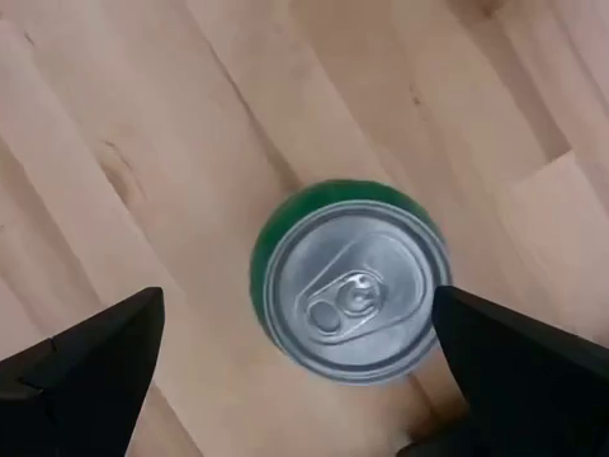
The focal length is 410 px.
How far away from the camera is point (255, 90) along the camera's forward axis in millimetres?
234

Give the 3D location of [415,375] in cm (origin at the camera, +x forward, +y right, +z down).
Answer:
(25.6, 6.7, 8.9)

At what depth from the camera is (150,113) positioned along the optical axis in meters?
0.232

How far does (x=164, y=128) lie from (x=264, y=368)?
0.157m

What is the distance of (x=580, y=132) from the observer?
0.807ft

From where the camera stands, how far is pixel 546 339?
0.078 meters

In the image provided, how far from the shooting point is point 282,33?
232 mm

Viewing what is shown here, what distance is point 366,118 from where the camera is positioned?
23.9 cm

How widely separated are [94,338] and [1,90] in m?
0.234

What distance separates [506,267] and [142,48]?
24.7 cm

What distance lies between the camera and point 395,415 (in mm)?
258

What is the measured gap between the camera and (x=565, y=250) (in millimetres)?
253

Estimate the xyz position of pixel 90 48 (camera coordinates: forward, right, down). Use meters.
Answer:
(0.227, -0.124, -0.105)

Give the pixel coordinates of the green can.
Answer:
(354, 296)

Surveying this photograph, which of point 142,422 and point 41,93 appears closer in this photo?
point 41,93

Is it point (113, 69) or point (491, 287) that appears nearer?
point (113, 69)

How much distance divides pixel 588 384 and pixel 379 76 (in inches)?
7.98
